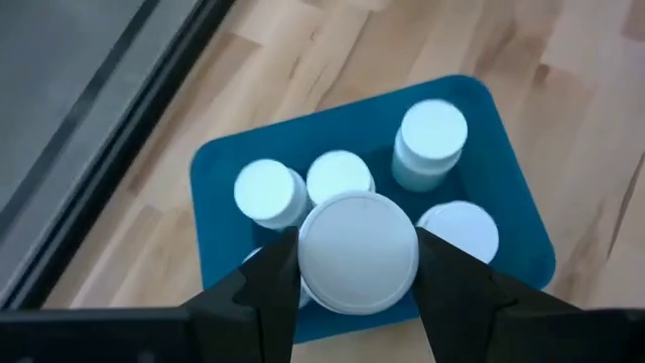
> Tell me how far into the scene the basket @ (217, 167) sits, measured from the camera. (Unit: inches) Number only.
8.3
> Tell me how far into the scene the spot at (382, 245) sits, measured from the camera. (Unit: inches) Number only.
3.7
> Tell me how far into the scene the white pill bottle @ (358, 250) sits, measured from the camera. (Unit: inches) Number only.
3.7
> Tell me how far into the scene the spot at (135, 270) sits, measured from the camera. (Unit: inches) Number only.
10.4
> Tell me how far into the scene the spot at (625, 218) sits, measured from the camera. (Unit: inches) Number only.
8.6
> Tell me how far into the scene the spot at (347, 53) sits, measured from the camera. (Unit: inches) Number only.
11.1
